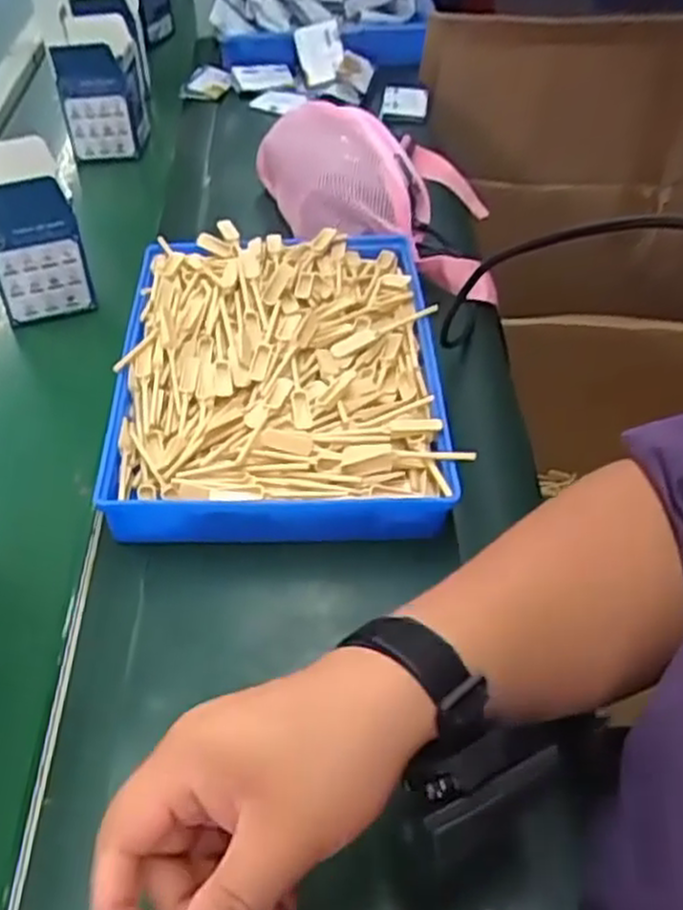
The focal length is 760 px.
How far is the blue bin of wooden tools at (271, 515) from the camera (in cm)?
57.7
